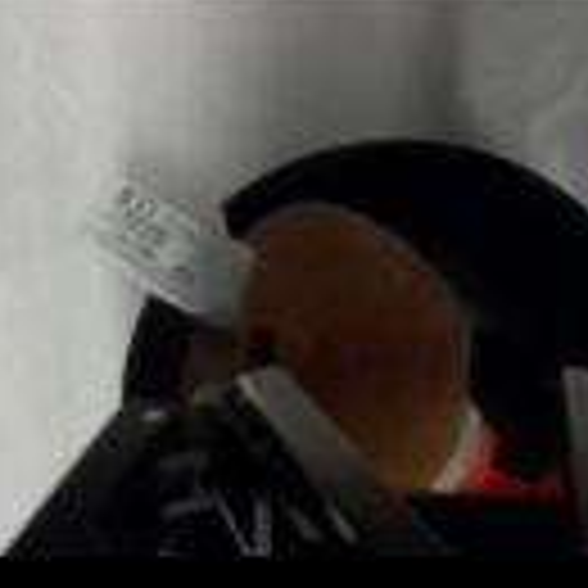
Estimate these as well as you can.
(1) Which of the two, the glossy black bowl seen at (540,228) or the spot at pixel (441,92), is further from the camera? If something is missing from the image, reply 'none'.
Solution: The spot at pixel (441,92)
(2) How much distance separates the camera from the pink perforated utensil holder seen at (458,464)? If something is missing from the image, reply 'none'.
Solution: none
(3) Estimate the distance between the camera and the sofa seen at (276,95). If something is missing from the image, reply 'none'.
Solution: none
